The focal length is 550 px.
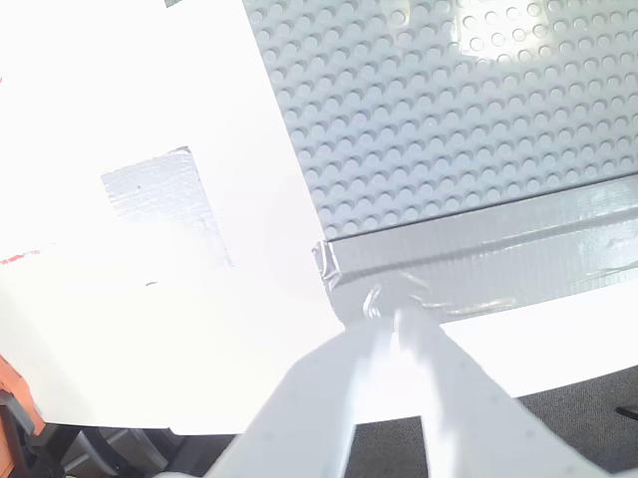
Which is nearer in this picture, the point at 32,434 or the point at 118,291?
the point at 118,291

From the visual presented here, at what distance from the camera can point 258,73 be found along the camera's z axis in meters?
0.194

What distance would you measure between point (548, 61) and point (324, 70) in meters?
0.081

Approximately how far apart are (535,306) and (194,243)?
0.148m

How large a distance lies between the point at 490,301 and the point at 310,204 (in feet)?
0.275

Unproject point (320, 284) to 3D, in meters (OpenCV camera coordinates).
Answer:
(-0.012, 0.027, 0.227)

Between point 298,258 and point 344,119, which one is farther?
point 298,258

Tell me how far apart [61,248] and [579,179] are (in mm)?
244

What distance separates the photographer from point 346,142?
19.9 cm

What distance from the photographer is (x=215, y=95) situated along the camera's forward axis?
0.657 feet

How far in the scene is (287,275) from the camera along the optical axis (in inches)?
8.96

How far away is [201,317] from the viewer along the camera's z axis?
0.801 feet

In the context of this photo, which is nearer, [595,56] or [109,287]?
[595,56]

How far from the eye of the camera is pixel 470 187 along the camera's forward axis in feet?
0.656

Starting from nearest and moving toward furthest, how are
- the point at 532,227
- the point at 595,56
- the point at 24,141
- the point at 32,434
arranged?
the point at 595,56, the point at 532,227, the point at 24,141, the point at 32,434

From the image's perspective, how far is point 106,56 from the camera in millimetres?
199

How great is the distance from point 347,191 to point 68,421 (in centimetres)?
27.0

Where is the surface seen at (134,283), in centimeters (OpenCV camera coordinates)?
(-10.4, 3.1, 24.3)

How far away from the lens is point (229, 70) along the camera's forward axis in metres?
0.195

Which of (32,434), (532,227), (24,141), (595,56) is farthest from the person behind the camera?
(32,434)

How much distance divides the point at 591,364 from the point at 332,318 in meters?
0.124

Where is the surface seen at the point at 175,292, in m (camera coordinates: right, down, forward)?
(-0.081, 0.034, 0.241)

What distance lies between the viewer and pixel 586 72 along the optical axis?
173 mm
